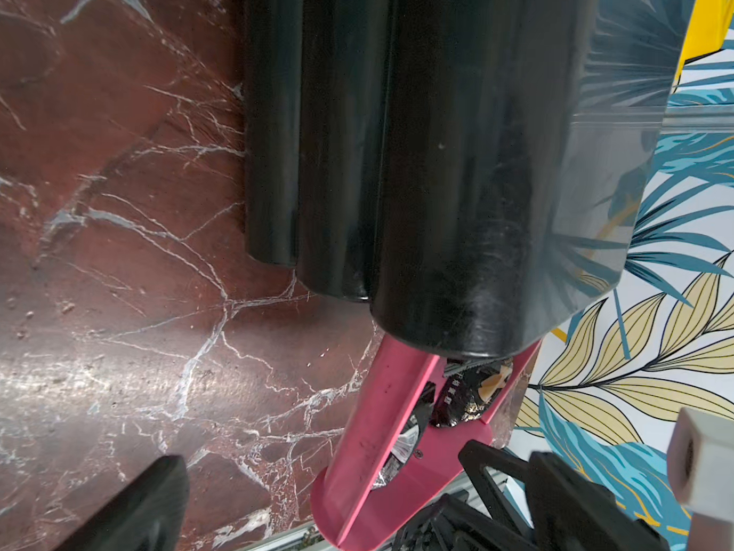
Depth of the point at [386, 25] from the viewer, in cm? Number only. 13.2
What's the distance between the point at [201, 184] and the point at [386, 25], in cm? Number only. 14.3
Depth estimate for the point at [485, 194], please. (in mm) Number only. 113
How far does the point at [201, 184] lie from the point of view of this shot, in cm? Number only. 21.7
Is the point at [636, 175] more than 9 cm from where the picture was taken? yes
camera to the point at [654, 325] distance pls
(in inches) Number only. 27.6
